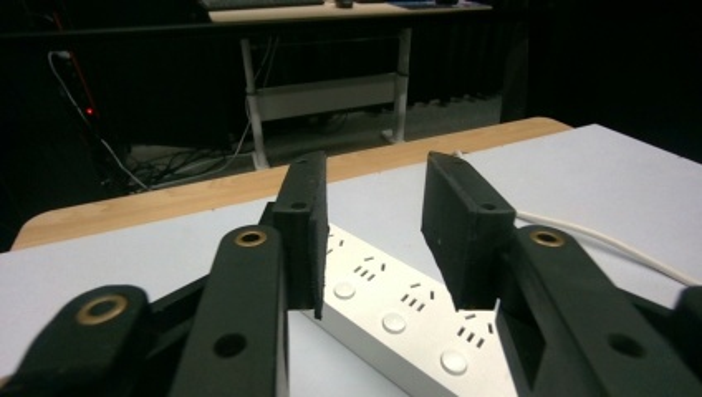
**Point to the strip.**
(398, 306)

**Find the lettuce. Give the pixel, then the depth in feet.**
I can't spot any lettuce.

